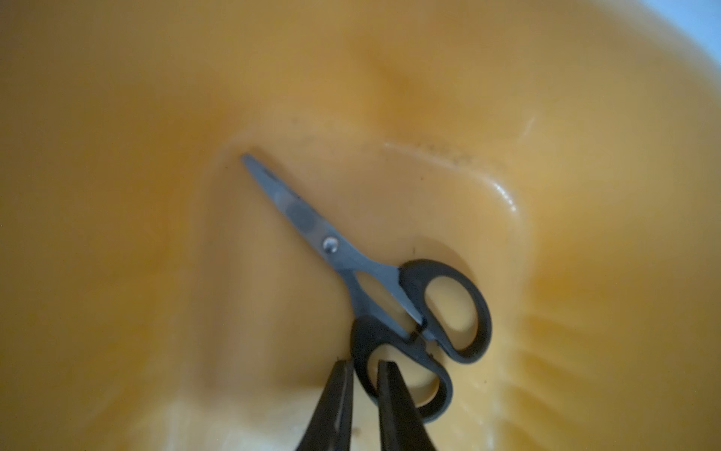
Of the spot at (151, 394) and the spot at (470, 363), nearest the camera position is the spot at (151, 394).
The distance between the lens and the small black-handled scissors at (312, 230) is 9.6 cm.
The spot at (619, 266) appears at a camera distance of 8.9 cm.
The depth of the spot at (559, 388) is 10.3 cm.
